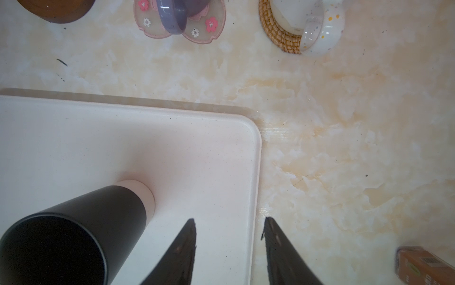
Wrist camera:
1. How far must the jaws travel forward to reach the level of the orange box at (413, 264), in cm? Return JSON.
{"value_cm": 6}
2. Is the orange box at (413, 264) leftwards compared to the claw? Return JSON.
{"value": false}
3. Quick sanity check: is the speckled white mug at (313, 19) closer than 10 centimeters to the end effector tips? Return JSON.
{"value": false}
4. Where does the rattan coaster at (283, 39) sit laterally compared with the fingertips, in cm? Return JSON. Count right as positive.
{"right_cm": 7}
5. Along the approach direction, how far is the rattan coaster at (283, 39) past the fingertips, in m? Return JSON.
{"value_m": 0.17}
